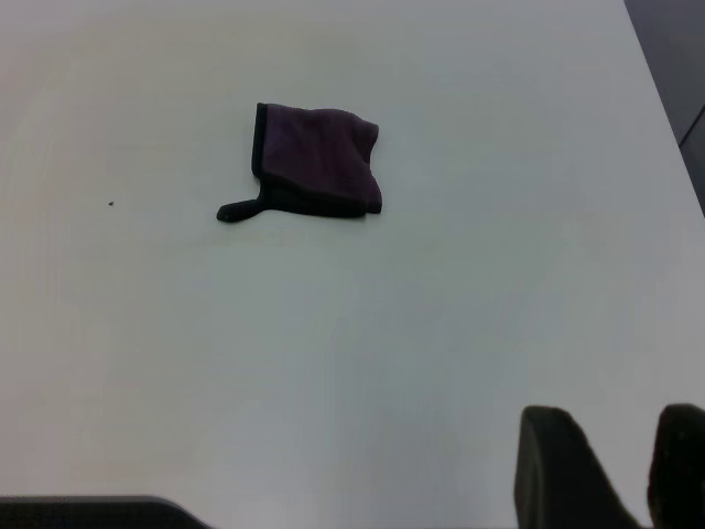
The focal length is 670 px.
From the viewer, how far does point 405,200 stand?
600mm

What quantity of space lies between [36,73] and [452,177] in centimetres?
41.8

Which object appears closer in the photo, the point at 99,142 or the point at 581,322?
the point at 581,322

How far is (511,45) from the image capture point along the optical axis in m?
0.716

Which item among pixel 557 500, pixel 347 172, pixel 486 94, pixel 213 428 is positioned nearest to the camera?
pixel 557 500

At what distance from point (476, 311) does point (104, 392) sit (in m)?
0.291

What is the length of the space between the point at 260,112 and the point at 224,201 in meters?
0.095

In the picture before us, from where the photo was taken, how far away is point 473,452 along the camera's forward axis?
480mm

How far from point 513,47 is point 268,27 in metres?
0.261

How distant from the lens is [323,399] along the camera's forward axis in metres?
0.496

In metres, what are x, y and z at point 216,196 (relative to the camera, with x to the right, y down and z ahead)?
(-0.115, -0.065, 0.592)

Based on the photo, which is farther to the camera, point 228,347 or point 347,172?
point 347,172

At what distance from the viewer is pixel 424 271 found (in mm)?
560

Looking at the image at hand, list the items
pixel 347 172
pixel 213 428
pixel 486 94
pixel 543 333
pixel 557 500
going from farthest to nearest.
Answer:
pixel 486 94, pixel 347 172, pixel 543 333, pixel 213 428, pixel 557 500

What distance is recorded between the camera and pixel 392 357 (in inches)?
20.34

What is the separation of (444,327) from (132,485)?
0.838ft

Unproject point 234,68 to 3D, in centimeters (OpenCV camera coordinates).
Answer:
(-11.3, -20.3, 67.9)

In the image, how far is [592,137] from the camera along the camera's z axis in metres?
0.650

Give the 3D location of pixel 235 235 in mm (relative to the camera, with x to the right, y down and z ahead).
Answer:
(-95, -30, 571)

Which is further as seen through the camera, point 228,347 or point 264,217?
point 264,217

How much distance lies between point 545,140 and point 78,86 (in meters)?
0.454

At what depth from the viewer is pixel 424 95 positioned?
2.201ft

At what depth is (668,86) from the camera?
888mm
